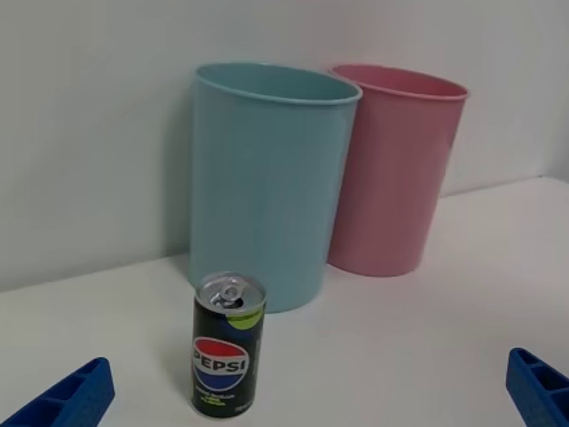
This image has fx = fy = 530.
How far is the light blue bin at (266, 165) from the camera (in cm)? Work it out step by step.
True size ≈ 14.1 cm
Opposite edges: (192, 170), (335, 200)
Size in pixels = √((335 − 192)² + (200 − 170)²) = 146 px
Depth = focal length × true size / size in pixels = 530 × 14.1 / 146 = 51.2 cm
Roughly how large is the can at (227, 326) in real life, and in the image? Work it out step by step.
True size ≈ 11.1 cm
Opposite edges: (222, 418), (231, 273)
Size in pixels = √((231 − 222)² + (418 − 273)²) = 145 px
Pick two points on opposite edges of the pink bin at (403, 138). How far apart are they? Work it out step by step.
True size ≈ 26.3 cm
Opposite edges: (397, 274), (400, 69)
Size in pixels = √((400 − 397)² + (274 − 69)²) = 205 px
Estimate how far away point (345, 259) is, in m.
0.633
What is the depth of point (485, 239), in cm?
77.4
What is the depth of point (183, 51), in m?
0.525
